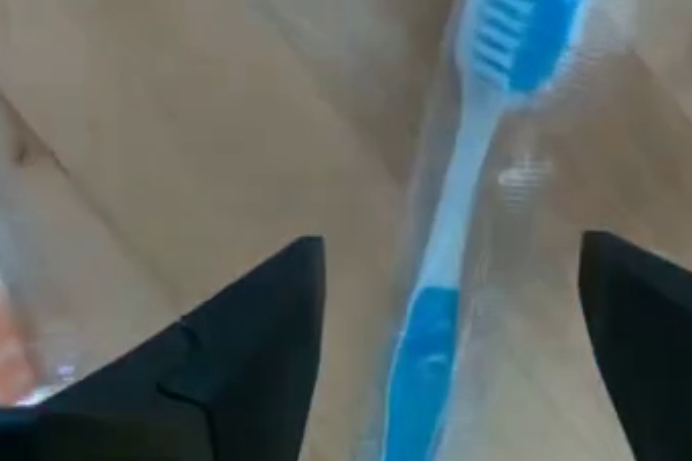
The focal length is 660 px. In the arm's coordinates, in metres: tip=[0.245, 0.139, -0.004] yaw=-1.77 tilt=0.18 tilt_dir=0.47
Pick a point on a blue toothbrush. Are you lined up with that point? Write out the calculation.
Blue toothbrush: pixel (468, 142)
Where the gripper would land: (467, 252)
Offset right in the picture ~ 0.000 m
Offset up in the picture ~ 0.019 m
Picture right, in the arm's axes = (cos(yaw), sin(yaw)) = (cos(-1.77), sin(-1.77)) = (-0.198, -0.980)
Picture up, in the arm's axes = (-sin(yaw), cos(yaw)) = (0.980, -0.198)
Move = offset right * picture right + offset up * picture up = 0.000 * (-0.198, -0.980) + 0.019 * (0.980, -0.198) = (0.019, -0.004) m
New position = tip + move = (0.245, 0.139) + (0.019, -0.004) = (0.264, 0.135) m
Distance to move = sqrt(0.019**2 + (-0.004)**2) = 0.019 m
Lined up (within 0.02 m)? 0.019 < 0.02, so yes
